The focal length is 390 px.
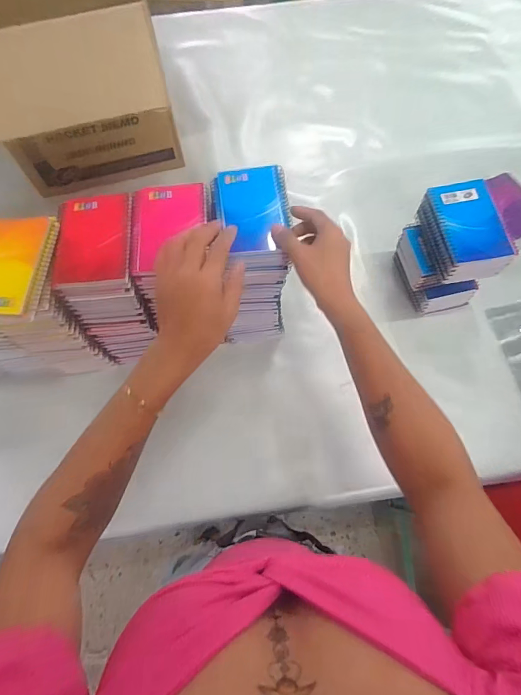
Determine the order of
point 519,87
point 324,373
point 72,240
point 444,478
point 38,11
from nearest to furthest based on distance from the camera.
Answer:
point 444,478
point 72,240
point 324,373
point 38,11
point 519,87

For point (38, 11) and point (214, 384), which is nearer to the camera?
point (214, 384)

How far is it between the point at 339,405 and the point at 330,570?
15.40 inches

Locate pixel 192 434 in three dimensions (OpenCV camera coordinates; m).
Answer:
(-0.110, 0.140, 0.630)

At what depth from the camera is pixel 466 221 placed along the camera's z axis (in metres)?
0.556

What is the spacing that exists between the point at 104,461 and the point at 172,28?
111.4cm

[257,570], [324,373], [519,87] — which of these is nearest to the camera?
[257,570]

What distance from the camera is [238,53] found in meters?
1.028

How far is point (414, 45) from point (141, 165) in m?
0.834

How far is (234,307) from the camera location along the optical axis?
1.393ft

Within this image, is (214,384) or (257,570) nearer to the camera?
(257,570)

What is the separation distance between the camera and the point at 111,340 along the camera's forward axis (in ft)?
2.030

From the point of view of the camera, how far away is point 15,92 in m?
0.578

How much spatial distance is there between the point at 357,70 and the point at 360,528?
1.476 metres

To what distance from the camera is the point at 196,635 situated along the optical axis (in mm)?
249

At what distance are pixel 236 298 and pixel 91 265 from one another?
20.3cm

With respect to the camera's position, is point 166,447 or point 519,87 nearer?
point 166,447

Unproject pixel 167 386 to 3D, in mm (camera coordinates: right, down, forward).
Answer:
(-94, 40, 395)

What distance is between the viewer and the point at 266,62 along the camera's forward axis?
1.035m

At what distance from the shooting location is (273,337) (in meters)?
0.687

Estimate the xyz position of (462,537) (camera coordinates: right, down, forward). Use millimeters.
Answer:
(170, 159, 329)

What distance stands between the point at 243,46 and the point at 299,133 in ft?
1.296

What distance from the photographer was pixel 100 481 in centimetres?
37.4
